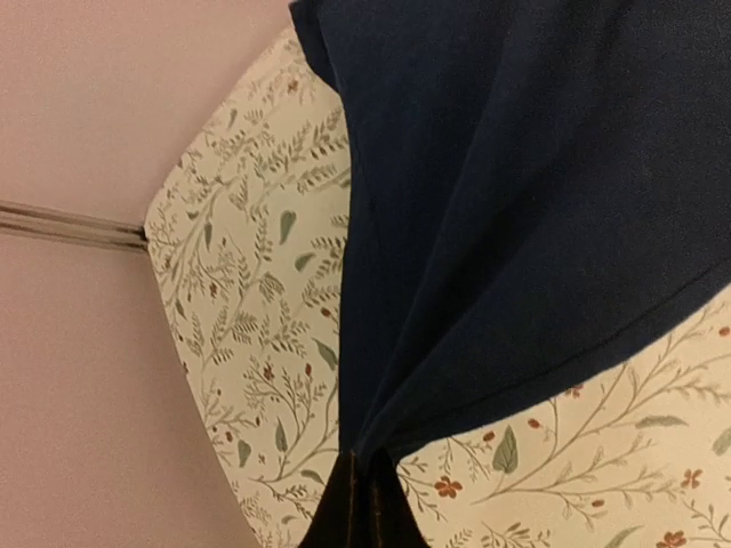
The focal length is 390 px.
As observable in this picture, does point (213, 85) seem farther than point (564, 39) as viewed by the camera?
Yes

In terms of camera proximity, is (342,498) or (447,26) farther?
(447,26)

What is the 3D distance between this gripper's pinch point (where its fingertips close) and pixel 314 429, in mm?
225

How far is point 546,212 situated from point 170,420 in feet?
1.463

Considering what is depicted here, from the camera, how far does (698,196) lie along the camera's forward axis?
14.8 centimetres

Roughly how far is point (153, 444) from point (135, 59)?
0.424 meters

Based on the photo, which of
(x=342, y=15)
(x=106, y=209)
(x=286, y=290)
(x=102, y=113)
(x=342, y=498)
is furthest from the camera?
(x=106, y=209)

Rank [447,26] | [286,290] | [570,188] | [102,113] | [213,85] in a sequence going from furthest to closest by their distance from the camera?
[213,85]
[102,113]
[286,290]
[447,26]
[570,188]

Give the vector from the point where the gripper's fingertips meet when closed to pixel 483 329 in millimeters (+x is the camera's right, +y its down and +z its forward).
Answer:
(60, -22, 91)

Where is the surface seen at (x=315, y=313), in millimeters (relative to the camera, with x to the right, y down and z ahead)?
(-37, 36, 310)

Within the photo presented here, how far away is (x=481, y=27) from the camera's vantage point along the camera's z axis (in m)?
0.206

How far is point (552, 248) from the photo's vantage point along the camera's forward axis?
180mm

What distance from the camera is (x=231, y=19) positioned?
0.347 meters

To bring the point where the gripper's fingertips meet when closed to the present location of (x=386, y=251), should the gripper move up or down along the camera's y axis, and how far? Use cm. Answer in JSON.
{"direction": "up", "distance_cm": 6.2}

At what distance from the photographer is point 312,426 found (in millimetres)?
301

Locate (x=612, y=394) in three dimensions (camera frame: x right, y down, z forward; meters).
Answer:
(0.147, 0.074, 0.189)

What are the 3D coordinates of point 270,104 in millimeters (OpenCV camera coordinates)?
(-94, -169, 368)

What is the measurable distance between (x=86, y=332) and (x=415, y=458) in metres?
0.400

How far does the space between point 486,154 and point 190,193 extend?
359mm

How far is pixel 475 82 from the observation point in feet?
0.685

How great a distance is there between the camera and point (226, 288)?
0.374m

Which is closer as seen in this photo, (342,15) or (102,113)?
(342,15)

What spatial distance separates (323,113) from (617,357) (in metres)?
0.294

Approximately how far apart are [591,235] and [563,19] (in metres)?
0.134

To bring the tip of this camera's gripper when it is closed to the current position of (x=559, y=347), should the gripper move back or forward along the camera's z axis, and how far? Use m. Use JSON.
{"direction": "forward", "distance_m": 0.080}

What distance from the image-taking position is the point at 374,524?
64 millimetres

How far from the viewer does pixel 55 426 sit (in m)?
0.291
